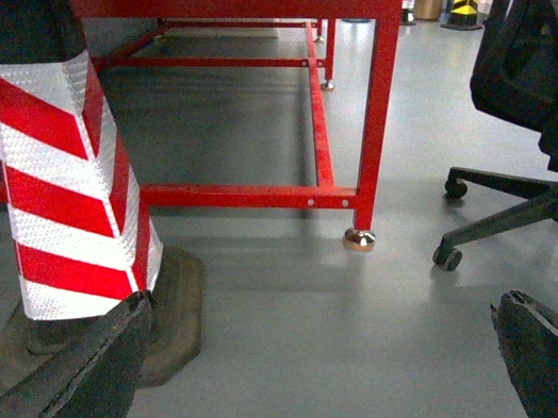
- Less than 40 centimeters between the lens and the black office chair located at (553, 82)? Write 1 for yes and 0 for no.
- 0
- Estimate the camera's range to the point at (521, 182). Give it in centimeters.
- 109.0 centimeters
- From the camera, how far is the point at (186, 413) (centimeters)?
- 69.0 centimeters
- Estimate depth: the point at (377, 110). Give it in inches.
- 34.3 inches
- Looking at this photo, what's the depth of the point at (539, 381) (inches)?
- 3.3 inches
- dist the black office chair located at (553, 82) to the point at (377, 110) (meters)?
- 0.320 meters
